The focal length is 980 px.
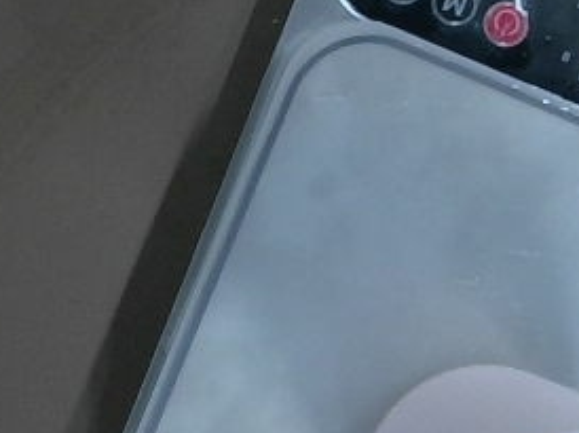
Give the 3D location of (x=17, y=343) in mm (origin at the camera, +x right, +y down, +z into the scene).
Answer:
(-71, 33, 268)

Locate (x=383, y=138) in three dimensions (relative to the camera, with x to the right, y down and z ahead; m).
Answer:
(0.022, -0.019, 0.233)

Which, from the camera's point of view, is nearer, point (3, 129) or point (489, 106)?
point (489, 106)

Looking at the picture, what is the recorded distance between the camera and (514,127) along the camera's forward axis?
235 mm

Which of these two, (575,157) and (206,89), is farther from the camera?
(206,89)

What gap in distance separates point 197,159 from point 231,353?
2.28 inches

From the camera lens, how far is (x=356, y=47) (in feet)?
0.759

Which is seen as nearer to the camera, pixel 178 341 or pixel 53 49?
pixel 178 341

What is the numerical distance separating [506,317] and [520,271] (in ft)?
0.039

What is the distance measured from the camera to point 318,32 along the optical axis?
0.796 ft

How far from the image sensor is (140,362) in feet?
0.888

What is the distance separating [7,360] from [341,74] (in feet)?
0.386

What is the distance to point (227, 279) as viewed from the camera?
0.766 feet

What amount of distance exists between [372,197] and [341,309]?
0.091 ft

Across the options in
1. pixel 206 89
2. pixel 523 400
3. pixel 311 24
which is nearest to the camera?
pixel 523 400

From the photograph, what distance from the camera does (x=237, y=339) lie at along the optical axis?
0.771 ft

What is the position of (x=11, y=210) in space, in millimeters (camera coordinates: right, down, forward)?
(-73, -2, 265)

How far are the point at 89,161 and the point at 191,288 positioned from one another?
53 millimetres

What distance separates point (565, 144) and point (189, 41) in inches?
4.04

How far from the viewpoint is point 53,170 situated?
0.264 m

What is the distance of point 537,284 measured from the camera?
23.9 centimetres

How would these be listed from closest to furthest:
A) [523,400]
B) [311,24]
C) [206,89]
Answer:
[523,400], [311,24], [206,89]

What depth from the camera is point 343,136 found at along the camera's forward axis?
0.233m
